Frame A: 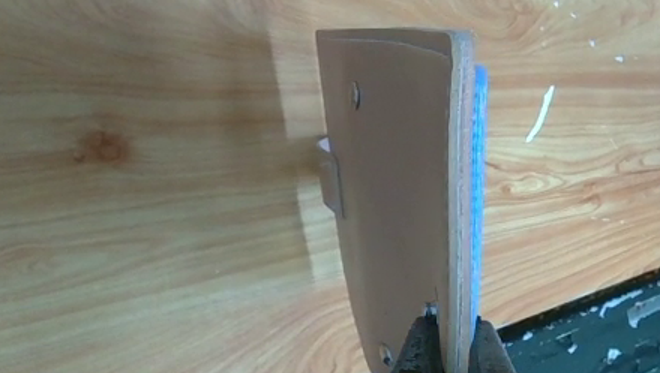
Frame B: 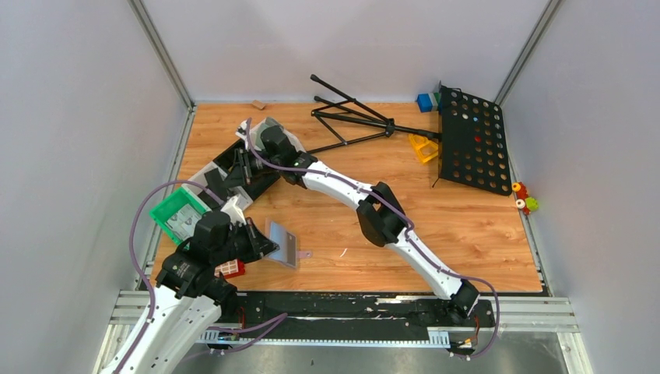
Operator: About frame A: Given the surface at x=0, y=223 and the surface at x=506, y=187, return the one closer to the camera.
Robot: It looks like the surface at x=0, y=223 is nearer.
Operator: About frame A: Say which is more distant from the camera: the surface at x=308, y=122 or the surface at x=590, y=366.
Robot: I think the surface at x=590, y=366.
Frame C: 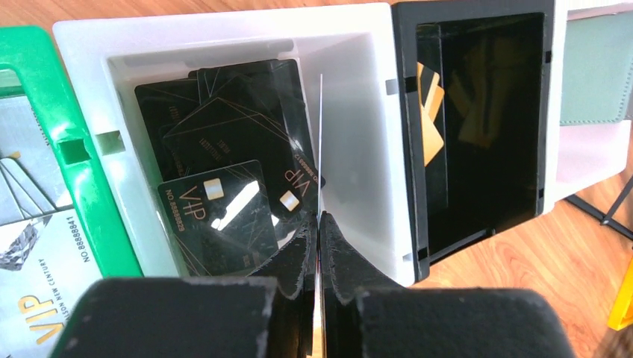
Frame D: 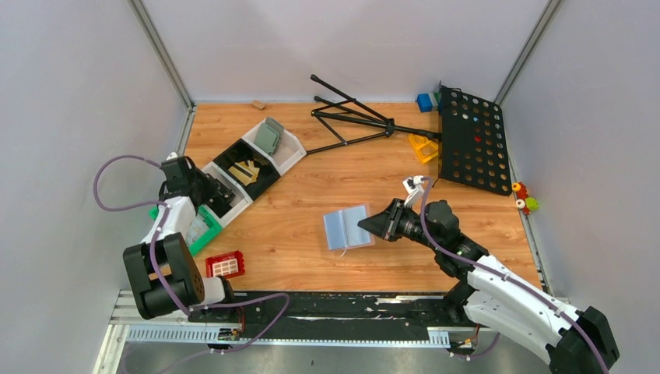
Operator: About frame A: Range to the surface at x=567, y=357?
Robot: The surface at x=567, y=357 sits about 14.4 in away.
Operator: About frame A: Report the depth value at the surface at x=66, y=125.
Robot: I'd say 9.0 in.
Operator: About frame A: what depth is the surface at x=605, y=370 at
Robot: 15.1 in or so.
